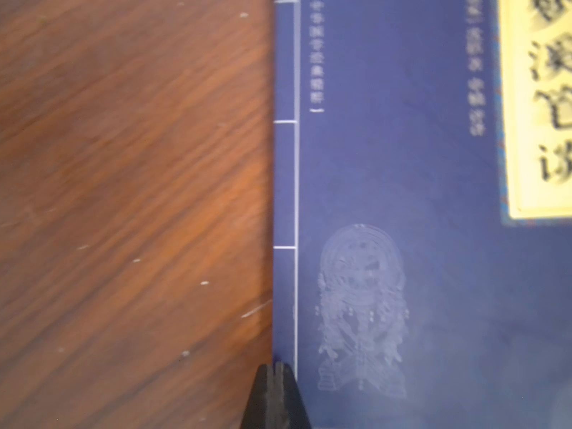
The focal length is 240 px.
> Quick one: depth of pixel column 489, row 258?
10.0 cm
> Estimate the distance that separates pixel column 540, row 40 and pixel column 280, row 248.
13.7 cm
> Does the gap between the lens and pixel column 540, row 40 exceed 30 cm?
No
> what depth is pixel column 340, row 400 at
9.4 cm
